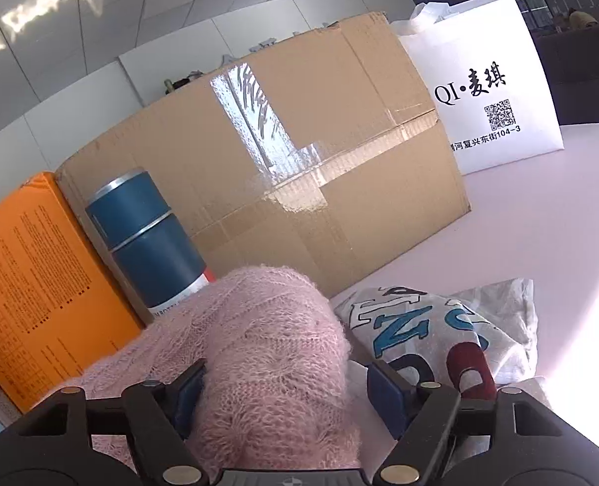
Operator: I'd like to know how much farther the brown corrugated carton at [301, 172] is than the printed grey jersey garment at [430, 331] from where the camera is. No need to be exact. Tell me briefly.
Robot: 22 cm behind.
Operator: What's farther from the viewpoint: the spot at pixel [43, 338] or the spot at pixel [76, 106]? Answer in a sentence.
Robot: The spot at pixel [76, 106] is deeper.
Operator: what depth is the spot at pixel [508, 232] at
No need to be exact. Answer in a sentence.
Robot: I'd say 35 cm.
Operator: Along the viewing direction, how far away is the spot at pixel [19, 411]? No need to be exact. Tell me briefly.
Robot: 30 cm or so.
Operator: Give the depth of the spot at pixel [77, 340] relative to the camera. No need to be exact. Tell me briefly.
Robot: Looks like 33 cm.
Operator: What is the distance between the camera and the spot at pixel [75, 297]? No need to be exact. Answer in a sentence.
Robot: The depth is 33 cm.
Operator: What distance separates the spot at pixel [452, 73] from the camera? No need to be exact. Answer in a sentence.
Robot: It's 46 cm away.
